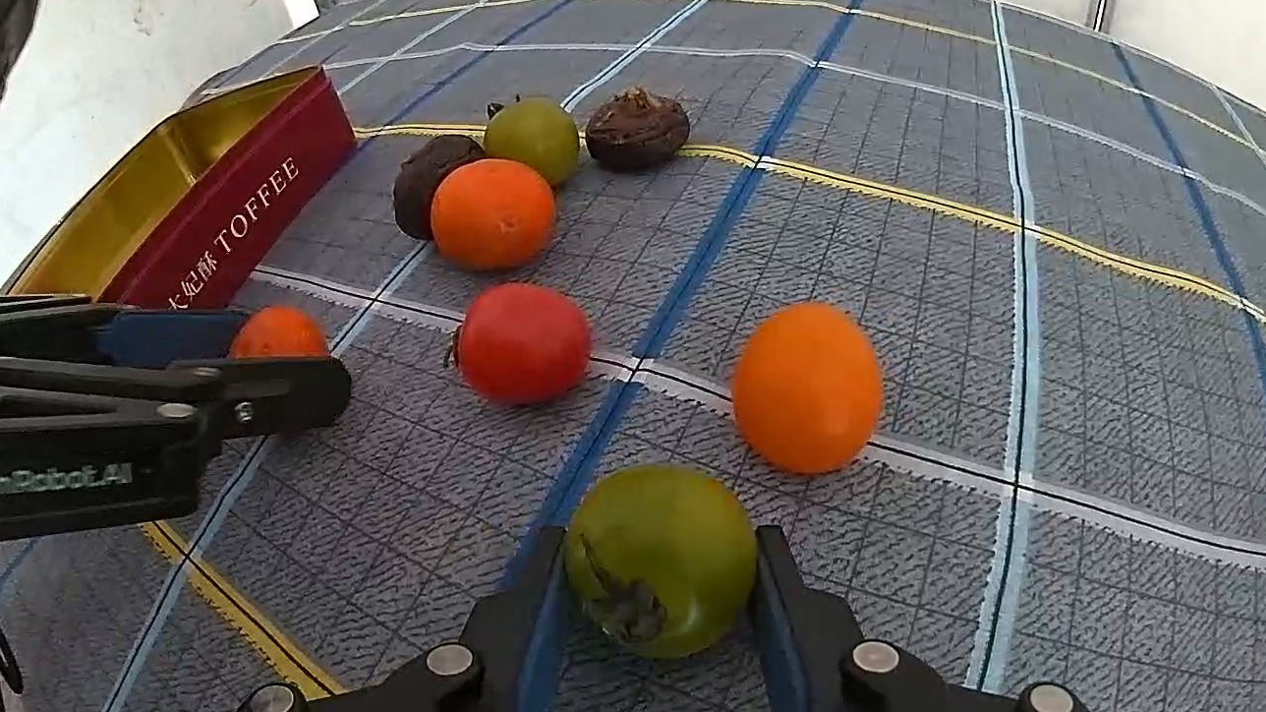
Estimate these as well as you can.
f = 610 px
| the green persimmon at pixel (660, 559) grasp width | 33 mm |
